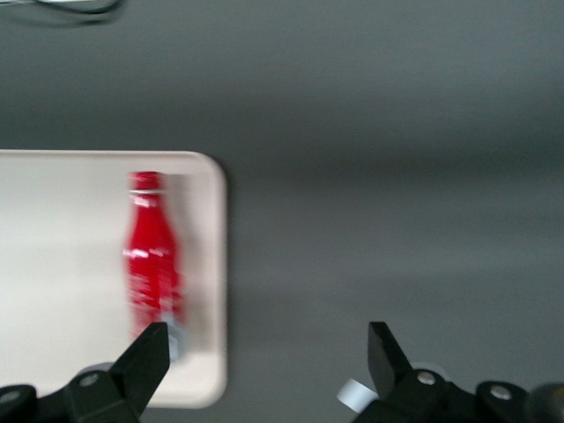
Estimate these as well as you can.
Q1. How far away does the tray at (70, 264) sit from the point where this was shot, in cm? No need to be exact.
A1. 36

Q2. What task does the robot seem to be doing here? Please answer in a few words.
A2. Handling a red bottle on a tray

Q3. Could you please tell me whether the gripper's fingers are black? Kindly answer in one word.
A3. Yes

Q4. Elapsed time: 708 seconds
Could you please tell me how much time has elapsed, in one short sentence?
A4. The elapsed time is 708 seconds.

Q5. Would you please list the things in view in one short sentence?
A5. There is a red bottle on a pale tray, a small white object, part of a dark cable and two black gripper fingers on a grey surface.

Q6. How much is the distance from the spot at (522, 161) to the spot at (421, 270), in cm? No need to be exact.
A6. 15

